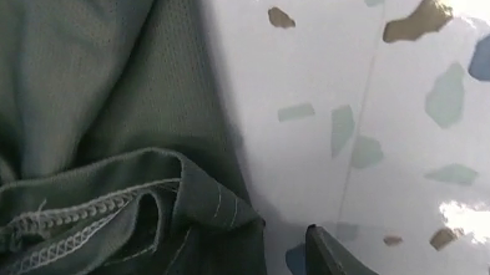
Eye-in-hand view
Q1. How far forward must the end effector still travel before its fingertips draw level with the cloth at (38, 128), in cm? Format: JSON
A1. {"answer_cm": 2.0}

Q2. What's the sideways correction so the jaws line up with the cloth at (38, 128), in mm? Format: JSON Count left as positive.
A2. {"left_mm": 62}

